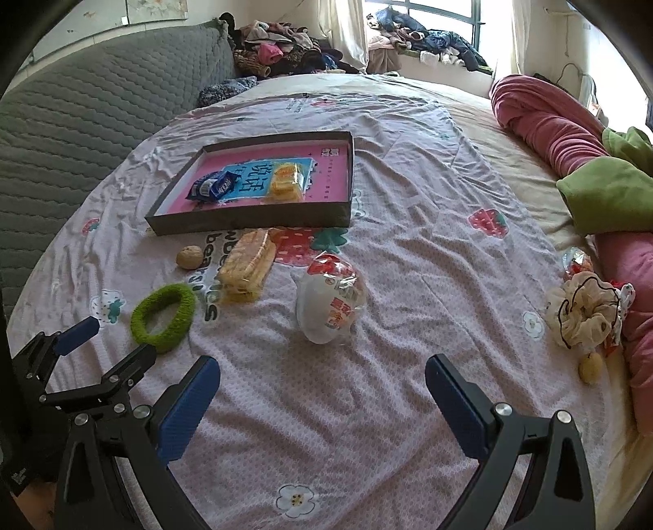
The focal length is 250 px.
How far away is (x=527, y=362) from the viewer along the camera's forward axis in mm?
162

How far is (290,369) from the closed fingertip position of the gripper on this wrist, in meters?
0.068

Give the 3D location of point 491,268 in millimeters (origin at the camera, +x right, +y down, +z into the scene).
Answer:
(185, -19, 232)

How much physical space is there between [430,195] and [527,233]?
0.160 m

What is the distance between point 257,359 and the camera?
0.191m

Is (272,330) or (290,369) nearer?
(290,369)

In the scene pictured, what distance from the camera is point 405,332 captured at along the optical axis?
0.652 feet

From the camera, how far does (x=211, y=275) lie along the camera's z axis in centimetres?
25.6

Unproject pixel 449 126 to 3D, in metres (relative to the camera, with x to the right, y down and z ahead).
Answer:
(0.315, -0.397, 0.477)

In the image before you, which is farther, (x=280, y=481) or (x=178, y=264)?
(x=178, y=264)

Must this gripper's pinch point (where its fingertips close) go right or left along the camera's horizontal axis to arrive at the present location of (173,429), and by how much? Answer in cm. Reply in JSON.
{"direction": "left", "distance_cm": 5.3}

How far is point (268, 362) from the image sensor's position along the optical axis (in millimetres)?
189

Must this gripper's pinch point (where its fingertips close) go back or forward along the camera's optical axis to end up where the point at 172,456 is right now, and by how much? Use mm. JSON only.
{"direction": "back", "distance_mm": 70}

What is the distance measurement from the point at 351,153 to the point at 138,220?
1.242 ft

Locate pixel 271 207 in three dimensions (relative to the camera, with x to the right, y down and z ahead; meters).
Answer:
(-0.061, -0.090, 0.276)

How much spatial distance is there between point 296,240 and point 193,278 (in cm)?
12.6

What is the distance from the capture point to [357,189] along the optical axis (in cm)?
33.6

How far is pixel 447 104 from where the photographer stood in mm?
691

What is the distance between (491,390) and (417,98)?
35.36 inches

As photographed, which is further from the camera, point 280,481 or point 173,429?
point 280,481

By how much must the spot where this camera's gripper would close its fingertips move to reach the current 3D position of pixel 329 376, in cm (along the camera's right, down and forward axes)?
(0.3, 3.2, 5.0)

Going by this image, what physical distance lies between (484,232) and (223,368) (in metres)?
0.327

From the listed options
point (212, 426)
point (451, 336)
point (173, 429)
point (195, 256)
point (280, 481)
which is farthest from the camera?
point (195, 256)

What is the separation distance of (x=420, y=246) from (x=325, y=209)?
114 mm

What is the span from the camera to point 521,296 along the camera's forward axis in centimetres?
20.6

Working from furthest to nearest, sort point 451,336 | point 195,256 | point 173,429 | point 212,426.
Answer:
1. point 195,256
2. point 451,336
3. point 212,426
4. point 173,429

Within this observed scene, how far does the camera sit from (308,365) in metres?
0.185
